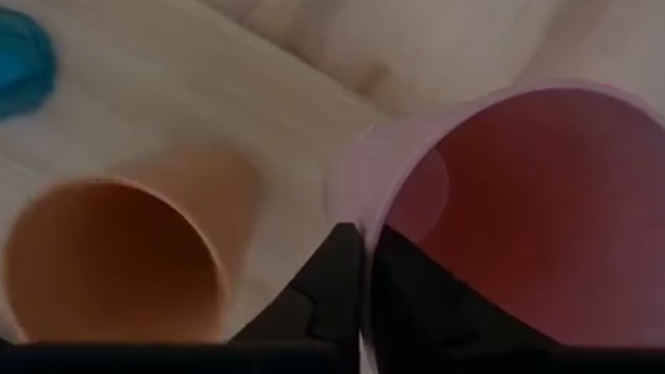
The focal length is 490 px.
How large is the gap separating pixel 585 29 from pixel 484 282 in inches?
8.12

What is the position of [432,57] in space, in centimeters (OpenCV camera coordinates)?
(6.3, -8.1, 30.6)

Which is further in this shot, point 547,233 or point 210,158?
point 210,158

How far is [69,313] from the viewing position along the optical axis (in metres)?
0.196

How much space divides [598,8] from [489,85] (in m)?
0.077

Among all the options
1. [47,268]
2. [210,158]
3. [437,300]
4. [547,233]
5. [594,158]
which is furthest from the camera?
[210,158]

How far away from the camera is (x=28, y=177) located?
0.973 feet

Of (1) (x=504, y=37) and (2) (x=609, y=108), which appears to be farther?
(1) (x=504, y=37)

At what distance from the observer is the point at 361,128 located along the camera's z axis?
10.87 inches

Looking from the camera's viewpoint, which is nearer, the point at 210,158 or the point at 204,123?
the point at 210,158

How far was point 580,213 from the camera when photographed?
0.144m

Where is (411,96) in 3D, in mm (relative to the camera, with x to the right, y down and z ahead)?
(50, -58, 313)

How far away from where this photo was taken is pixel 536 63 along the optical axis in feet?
0.995

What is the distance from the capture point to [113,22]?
267 millimetres

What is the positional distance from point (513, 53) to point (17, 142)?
30.8 centimetres

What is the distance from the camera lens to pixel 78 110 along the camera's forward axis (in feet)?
0.927

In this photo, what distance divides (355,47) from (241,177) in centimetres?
11.3

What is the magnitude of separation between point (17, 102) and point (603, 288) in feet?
0.900

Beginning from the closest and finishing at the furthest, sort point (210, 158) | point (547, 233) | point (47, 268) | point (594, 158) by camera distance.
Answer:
1. point (594, 158)
2. point (547, 233)
3. point (47, 268)
4. point (210, 158)

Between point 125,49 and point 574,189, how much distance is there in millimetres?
239

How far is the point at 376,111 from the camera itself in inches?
10.77

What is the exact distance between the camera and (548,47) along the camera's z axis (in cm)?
30.1

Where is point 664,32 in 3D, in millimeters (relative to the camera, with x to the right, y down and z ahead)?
(200, -93, 295)
